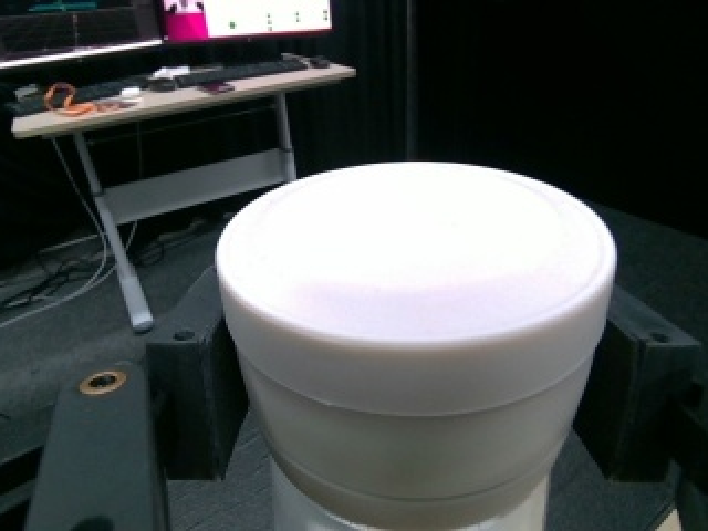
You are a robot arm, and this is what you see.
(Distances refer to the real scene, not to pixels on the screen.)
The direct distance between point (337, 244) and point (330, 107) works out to 6 feet.
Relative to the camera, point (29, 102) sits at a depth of 4 feet.
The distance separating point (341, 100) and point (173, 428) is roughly 6 feet.
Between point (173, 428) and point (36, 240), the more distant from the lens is point (36, 240).
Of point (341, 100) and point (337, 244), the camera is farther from point (341, 100).
